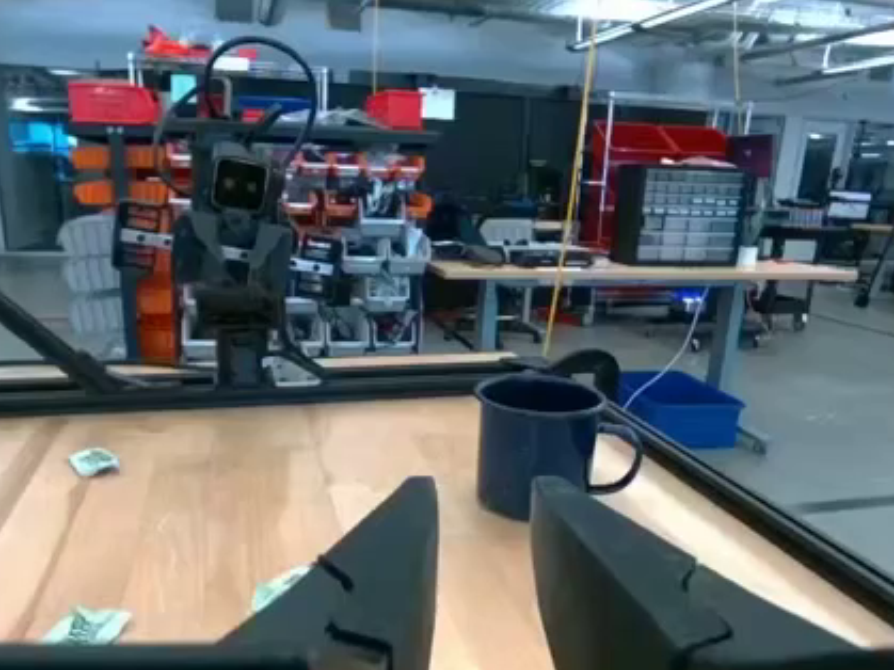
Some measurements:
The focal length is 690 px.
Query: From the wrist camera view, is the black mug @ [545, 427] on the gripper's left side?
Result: no
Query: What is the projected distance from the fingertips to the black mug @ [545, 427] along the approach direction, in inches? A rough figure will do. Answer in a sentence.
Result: Along where the gripper points, the separation between its tips and the black mug @ [545, 427] is 14 inches.
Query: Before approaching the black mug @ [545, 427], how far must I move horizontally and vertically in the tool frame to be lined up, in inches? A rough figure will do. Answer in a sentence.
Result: The in-plane displacement from the gripper axis to the black mug @ [545, 427] amounts to 3 inches right and 6 inches down.
